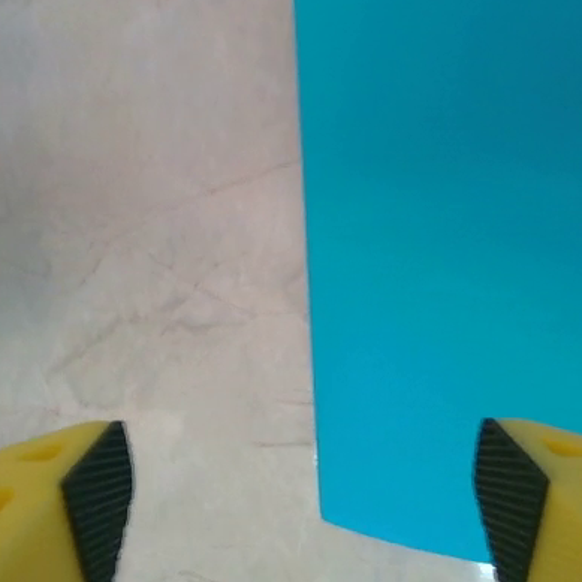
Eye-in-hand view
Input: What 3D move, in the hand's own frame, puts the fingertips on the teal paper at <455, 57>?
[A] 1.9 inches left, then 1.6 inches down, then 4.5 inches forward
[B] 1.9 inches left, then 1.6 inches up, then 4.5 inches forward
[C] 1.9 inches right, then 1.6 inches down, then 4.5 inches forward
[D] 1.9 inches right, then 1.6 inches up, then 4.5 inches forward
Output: D
